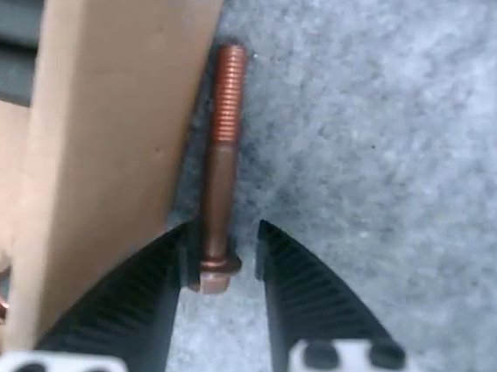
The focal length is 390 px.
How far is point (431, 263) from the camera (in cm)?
11.9
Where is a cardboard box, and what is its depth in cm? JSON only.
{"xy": [59, 187], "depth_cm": 6.8}
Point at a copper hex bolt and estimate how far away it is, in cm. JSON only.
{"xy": [220, 263], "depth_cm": 11.8}
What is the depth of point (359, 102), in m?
0.114
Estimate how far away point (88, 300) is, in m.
0.090
